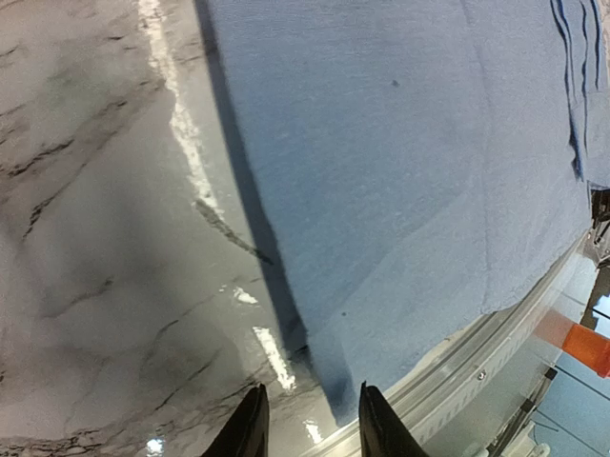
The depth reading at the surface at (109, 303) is 7 centimetres.
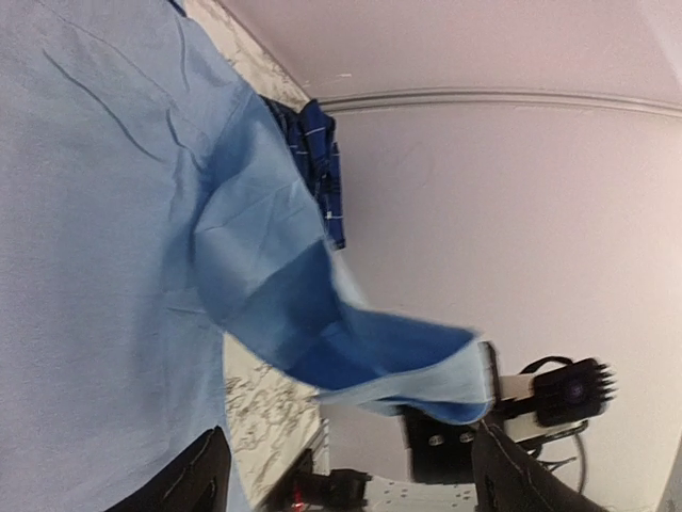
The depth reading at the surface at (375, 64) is 60 centimetres.
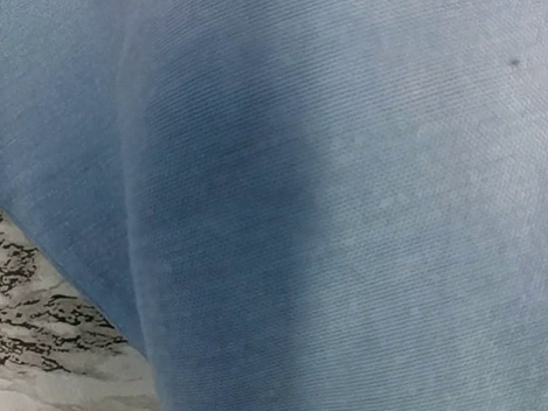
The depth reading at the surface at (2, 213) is 8 centimetres.
